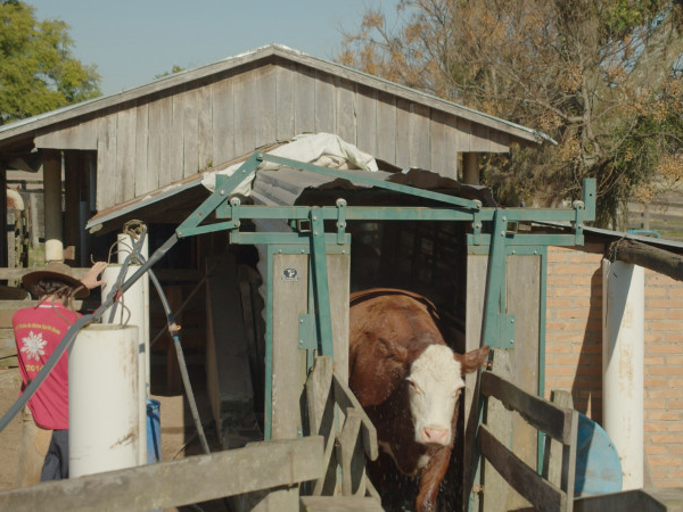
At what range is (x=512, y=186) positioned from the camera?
1755 centimetres

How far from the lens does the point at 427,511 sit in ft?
19.4

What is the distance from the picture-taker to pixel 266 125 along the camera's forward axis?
1066cm

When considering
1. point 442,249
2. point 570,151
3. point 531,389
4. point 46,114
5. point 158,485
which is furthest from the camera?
point 570,151

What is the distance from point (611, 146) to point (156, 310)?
7713mm

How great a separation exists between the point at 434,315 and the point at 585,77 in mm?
8667

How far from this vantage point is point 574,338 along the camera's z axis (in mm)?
8401

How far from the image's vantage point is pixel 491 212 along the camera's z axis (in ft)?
18.2

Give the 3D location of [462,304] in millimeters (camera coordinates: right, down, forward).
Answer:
(1044, 416, 7528)

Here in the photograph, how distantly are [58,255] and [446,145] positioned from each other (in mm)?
4756

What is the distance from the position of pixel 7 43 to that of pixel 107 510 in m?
36.2

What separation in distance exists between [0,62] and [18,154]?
22235 mm

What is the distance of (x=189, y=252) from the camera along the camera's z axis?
14451 mm

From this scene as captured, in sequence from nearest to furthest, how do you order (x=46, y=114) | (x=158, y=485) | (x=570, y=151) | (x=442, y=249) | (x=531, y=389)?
(x=158, y=485) < (x=531, y=389) < (x=442, y=249) < (x=46, y=114) < (x=570, y=151)

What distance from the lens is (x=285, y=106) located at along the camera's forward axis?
422 inches

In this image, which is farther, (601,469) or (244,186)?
(244,186)

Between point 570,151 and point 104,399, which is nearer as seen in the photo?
point 104,399

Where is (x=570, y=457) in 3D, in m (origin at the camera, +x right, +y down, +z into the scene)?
(1.06, 0.94, 4.03)

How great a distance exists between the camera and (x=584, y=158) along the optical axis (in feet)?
47.3

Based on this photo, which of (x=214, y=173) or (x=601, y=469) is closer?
(x=601, y=469)

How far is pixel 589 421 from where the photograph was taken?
20.6 ft

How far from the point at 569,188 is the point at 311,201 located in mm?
8513

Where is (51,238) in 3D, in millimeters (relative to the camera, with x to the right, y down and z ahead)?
(-3721, -227, 11480)
